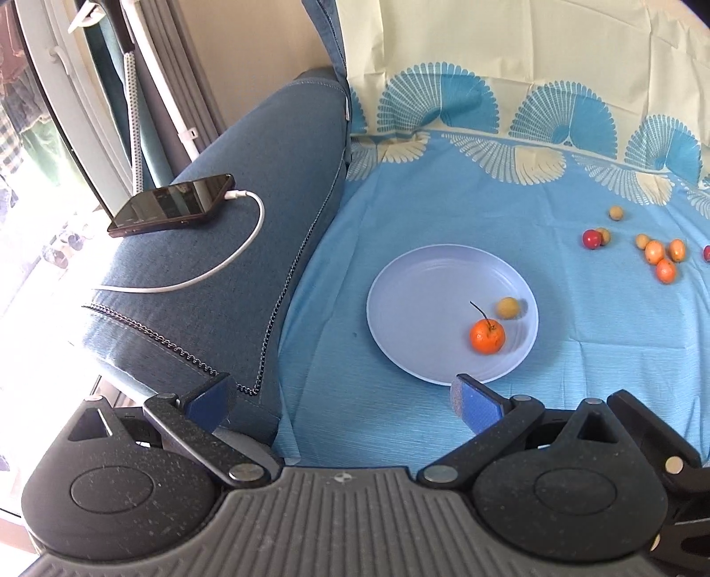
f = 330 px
<question>Which has the larger depth value, the spot at (236, 34) or the spot at (451, 244)?
A) the spot at (236, 34)
B) the spot at (451, 244)</question>
<answer>A) the spot at (236, 34)</answer>
<question>Which has the larger depth value, the spot at (487, 113) or the spot at (179, 538)?
A) the spot at (179, 538)
B) the spot at (487, 113)</question>
<answer>B) the spot at (487, 113)</answer>
<question>Which has the larger depth value, the spot at (597, 464) or the spot at (114, 383)?
A) the spot at (114, 383)
B) the spot at (597, 464)</question>
<answer>A) the spot at (114, 383)</answer>
<question>How much distance separates the camera from the spot at (596, 112)?
A) 0.325 meters
B) 0.470 meters</question>
<answer>B) 0.470 meters</answer>
<question>Say how far the spot at (179, 538) is from the spot at (236, 34).
A) 3.522 meters
B) 2.353 meters
C) 1.051 meters
D) 1.572 meters</question>
<answer>C) 1.051 meters</answer>
<question>Kindly provide the distance between the spot at (596, 112) and the spot at (114, 383).
A) 0.927 meters
B) 0.598 meters</question>
<answer>A) 0.927 meters</answer>
